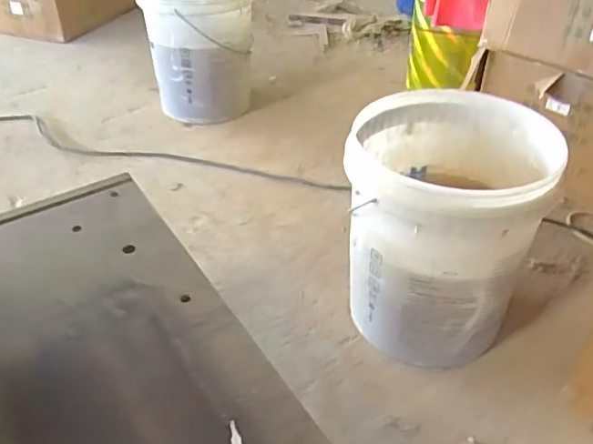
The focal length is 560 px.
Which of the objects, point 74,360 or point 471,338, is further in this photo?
point 471,338

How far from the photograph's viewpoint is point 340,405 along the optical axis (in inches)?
34.13

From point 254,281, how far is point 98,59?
4.973 feet

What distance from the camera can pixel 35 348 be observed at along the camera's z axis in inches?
21.18

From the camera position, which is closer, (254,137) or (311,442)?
(311,442)

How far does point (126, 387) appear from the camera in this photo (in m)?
0.512

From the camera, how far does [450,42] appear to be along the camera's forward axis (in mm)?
1481

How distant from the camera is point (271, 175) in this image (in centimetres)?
144.4

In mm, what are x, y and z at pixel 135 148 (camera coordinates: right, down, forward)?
(-458, -208, 1577)

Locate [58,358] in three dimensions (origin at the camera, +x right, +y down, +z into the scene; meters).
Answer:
(-0.228, 0.131, 0.531)

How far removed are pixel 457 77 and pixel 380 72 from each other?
1.627 feet

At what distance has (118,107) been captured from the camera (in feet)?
5.801

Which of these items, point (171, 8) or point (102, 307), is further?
point (171, 8)

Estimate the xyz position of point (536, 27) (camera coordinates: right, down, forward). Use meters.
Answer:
(0.494, -0.399, 1.140)

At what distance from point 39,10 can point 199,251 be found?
1763mm

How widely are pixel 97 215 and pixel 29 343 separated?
0.747ft

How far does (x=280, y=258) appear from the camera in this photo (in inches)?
45.26

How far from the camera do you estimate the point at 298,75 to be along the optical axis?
201.7cm

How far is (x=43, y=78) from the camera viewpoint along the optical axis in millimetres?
1998

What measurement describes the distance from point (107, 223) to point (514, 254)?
0.566m

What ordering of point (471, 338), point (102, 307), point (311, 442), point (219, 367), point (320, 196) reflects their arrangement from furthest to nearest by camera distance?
point (320, 196) → point (471, 338) → point (102, 307) → point (219, 367) → point (311, 442)

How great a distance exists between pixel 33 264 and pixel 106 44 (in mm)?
1965

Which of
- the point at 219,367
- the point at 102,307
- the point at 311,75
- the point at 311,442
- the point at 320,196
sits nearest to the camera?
the point at 311,442
